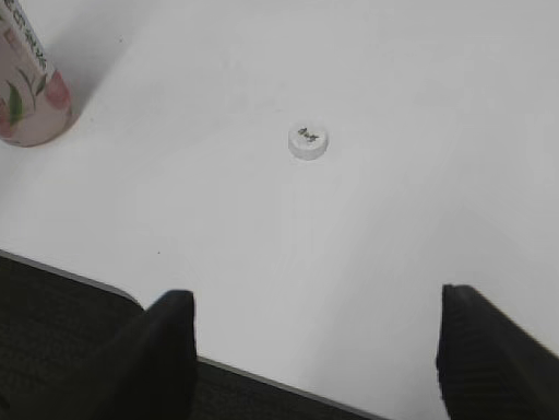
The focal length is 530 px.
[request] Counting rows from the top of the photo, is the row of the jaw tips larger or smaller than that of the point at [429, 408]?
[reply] smaller
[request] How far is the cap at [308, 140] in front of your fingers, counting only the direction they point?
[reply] 29.5 centimeters
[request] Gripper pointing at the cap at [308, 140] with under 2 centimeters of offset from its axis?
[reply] nope
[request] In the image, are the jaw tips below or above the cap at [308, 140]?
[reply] below
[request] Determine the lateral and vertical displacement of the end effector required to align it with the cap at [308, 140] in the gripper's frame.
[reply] 0.5 centimeters to the left, 4.3 centimeters down
